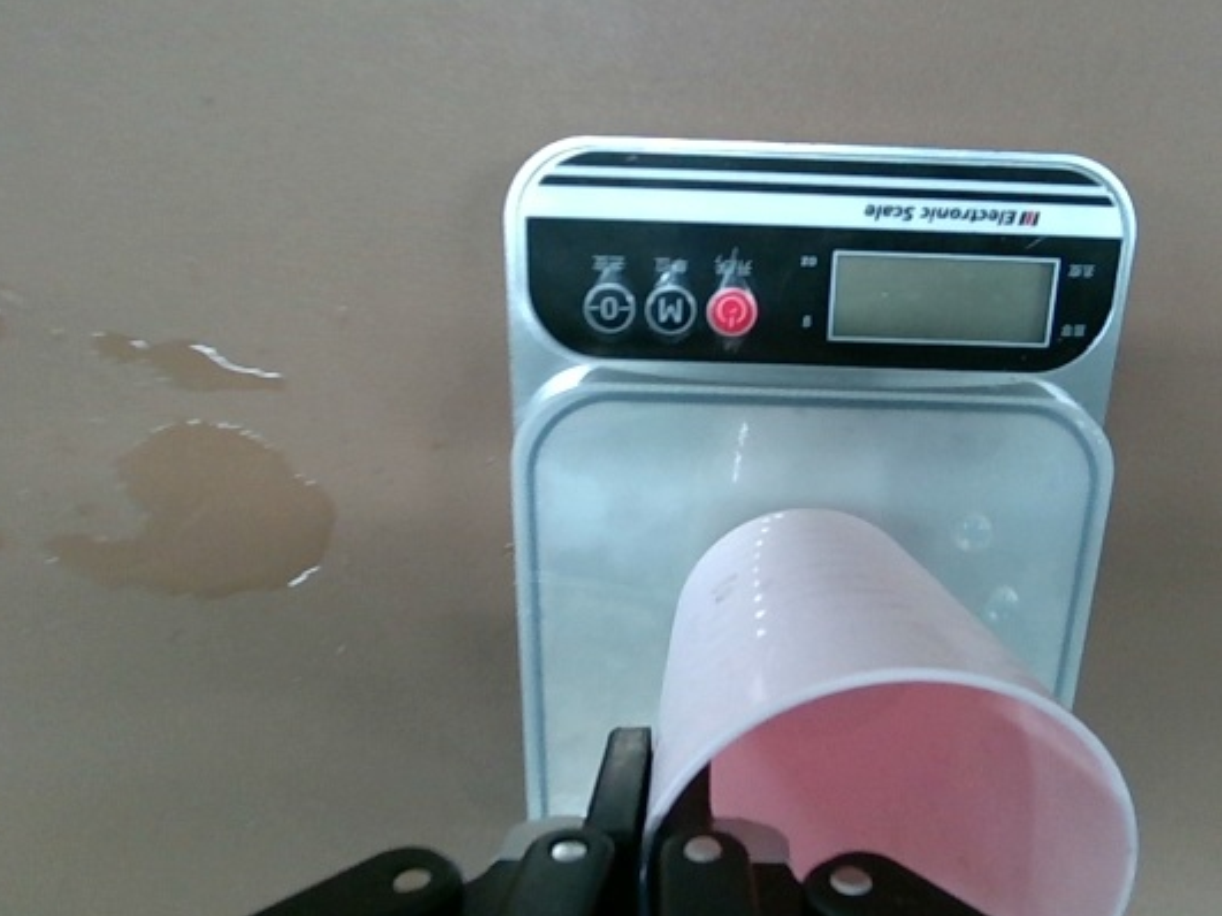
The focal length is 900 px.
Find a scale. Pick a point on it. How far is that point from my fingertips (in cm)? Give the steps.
Where the fingertips would meet: pixel (657, 784), depth ≈ 16.4 cm
Scale: pixel (868, 332), depth ≈ 21.7 cm
Ahead = object depth − fingertip depth = 21.7 − 16.4 = 5.3 cm
Right of the fingertips ≈ 4.8 cm
Down from the fingertips ≈ -9.0 cm
Straight-line distance = √(ahead² + right² + down²) = √(5.3² + 4.8² + (-9.0)²) = 11.5 cm
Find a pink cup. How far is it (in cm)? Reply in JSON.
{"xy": [861, 719], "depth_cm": 20.3}
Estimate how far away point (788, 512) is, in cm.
21.5
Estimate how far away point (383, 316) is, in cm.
23.3
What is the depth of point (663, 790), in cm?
13.3
